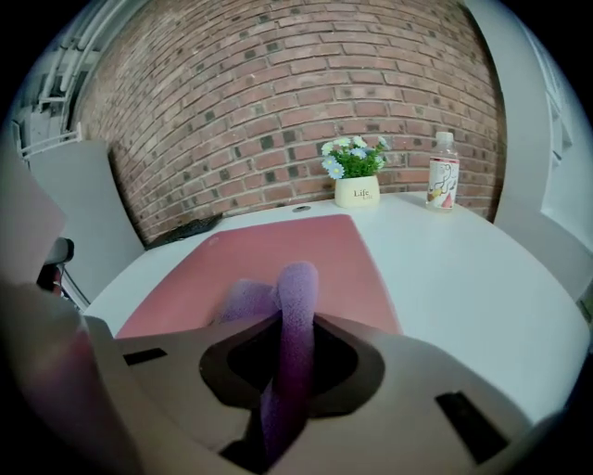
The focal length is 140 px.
- Judging from the image, how far is the flower pot @ (x=357, y=191) from pixel (x=345, y=340)? Report lengths in cm. Roughly is fine. Use a full sentence.
- The direct distance between the flower pot @ (x=357, y=191) and pixel (x=345, y=340) works out to 35 centimeters.
- Which one's nearer, the flower pot @ (x=357, y=191) or the cloth @ (x=294, y=298)? Use a full sentence.
- Comparing the flower pot @ (x=357, y=191) with the cloth @ (x=294, y=298), the nearer to the camera is the cloth.
- Tell me how far into the scene pixel (x=345, y=340) sits, measured from the camera. Report lengths in cm. Roughly is fine. Tell me briefly.
- Pixel (x=345, y=340) lies at roughly 6 centimeters from the camera.
- Depth order question: does pixel (x=306, y=189) come after pixel (x=402, y=320) going away from the camera? Yes or no?
- yes
- Guess how far pixel (x=346, y=275) is from the lens. Report lengths in cm. Roughly is fine. Tell me briefly.
- In camera coordinates, pixel (x=346, y=275) has a depth of 16 centimeters.
- At what distance from the camera does pixel (x=400, y=326) appear? Report lengths in cm. Roughly is fine. Use a full sentence.
- From where the picture was taken, pixel (x=400, y=326) is about 9 centimeters away.
